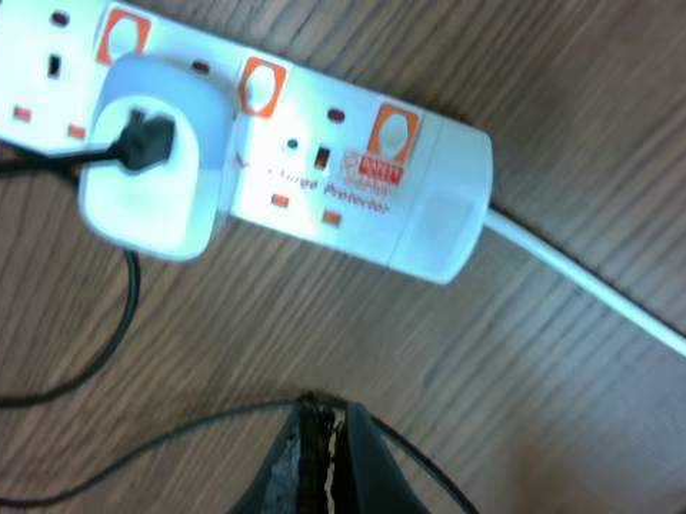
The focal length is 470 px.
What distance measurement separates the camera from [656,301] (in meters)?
0.228

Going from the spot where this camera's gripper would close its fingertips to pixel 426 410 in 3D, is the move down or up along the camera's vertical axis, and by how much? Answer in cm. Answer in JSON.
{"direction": "down", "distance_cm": 5.1}

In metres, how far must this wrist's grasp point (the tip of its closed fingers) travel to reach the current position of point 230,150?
0.111

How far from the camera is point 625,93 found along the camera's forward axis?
19.4cm

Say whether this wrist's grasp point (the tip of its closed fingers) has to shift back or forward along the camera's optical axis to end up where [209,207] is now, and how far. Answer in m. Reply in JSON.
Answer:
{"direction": "forward", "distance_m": 0.069}

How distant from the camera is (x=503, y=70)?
0.193m

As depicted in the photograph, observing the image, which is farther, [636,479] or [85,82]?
[636,479]

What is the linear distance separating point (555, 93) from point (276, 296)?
0.516 ft

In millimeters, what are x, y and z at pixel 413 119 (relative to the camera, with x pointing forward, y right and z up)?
(181, 28, 54)

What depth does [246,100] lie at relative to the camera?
0.177m

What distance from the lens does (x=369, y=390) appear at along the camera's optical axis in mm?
253

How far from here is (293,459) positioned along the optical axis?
6.9 centimetres

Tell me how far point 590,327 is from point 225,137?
198mm

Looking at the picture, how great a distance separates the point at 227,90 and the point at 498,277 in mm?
150

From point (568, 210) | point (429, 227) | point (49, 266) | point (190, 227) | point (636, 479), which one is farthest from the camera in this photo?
point (636, 479)

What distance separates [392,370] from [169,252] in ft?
0.438

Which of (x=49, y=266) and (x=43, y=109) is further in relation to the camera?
(x=49, y=266)

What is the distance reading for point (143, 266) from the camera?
0.231 meters

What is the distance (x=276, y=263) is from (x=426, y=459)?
0.146 metres

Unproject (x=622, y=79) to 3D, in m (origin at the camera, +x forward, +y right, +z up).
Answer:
(0.192, 0.117, 0.074)

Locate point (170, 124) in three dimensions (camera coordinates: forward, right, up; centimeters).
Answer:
(14.6, -5.5, 4.2)

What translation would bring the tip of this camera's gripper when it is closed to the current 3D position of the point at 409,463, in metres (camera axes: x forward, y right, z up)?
(0.176, 0.039, -0.086)

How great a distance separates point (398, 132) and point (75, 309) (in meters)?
0.189

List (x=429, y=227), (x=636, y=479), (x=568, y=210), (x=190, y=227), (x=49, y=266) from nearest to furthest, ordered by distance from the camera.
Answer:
(x=190, y=227), (x=429, y=227), (x=568, y=210), (x=49, y=266), (x=636, y=479)

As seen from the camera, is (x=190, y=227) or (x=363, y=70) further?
(x=363, y=70)

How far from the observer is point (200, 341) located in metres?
0.246

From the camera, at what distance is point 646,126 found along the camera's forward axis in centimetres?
19.8
